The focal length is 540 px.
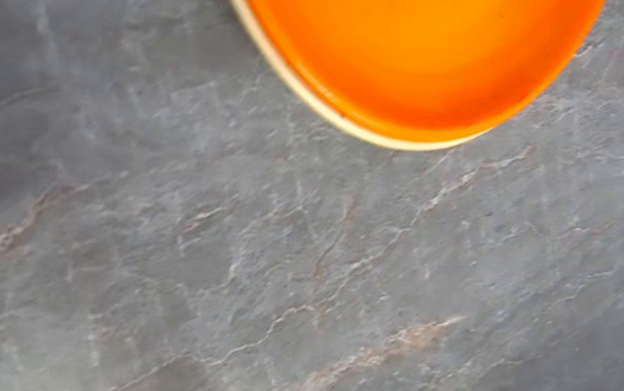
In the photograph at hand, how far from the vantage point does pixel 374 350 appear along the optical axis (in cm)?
21.3

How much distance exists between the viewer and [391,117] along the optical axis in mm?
177

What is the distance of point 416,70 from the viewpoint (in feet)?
0.62

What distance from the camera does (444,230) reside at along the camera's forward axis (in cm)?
22.4

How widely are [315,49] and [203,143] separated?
1.65 inches

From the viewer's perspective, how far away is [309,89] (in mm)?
162

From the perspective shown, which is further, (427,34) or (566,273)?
(566,273)

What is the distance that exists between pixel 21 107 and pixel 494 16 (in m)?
0.16

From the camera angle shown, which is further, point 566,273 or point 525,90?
point 566,273

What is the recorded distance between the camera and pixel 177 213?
0.17 metres

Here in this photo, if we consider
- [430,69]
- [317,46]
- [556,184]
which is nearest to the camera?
[317,46]

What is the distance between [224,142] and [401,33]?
6.6 centimetres

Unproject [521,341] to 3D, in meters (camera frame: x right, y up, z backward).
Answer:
(0.096, -0.064, -0.257)

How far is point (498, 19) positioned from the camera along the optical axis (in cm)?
20.5

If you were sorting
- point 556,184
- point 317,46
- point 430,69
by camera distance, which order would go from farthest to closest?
point 556,184, point 430,69, point 317,46

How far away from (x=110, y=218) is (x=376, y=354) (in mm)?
115

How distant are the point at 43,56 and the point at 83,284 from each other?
60 millimetres

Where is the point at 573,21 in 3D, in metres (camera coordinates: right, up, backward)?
(0.089, 0.054, -0.210)

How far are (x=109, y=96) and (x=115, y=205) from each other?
0.03 m

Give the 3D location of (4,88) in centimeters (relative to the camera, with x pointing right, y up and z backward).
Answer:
(-8.1, 2.6, -14.1)

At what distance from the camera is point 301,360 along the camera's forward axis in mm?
195

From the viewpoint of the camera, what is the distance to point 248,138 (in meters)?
0.18
